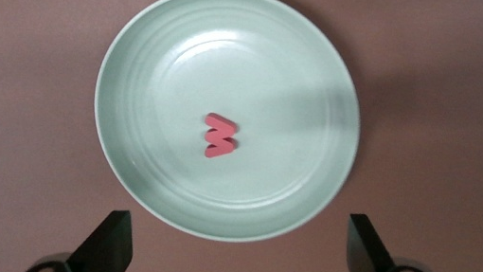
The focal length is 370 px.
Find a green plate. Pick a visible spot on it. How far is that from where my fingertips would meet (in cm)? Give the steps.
Where the fingertips would meet: at (240, 232), depth ≈ 16.4 cm
Green plate: at (232, 53), depth ≈ 27.9 cm
Ahead = object depth − fingertip depth = 27.9 − 16.4 = 11.5 cm
Right of the fingertips ≈ -1.3 cm
Down from the fingertips ≈ -9.2 cm
Total distance = √(ahead² + right² + down²) = √(11.5² + (-1.3)² + (-9.2)²) = 14.8 cm
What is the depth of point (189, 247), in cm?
33.9
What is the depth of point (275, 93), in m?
0.283
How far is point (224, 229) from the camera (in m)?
0.304
